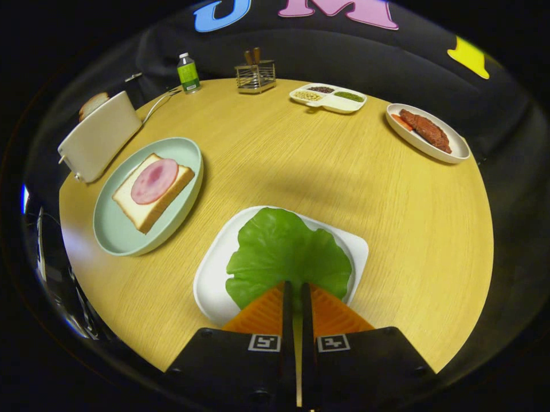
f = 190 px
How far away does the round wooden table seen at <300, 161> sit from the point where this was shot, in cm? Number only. 25.5
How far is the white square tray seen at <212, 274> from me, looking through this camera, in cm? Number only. 16.5
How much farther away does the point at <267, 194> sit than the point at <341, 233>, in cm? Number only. 5.5
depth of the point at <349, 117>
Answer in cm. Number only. 31.5
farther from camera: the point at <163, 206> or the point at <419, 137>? point at <419, 137>
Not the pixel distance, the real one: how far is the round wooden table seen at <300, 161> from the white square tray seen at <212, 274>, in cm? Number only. 19.9
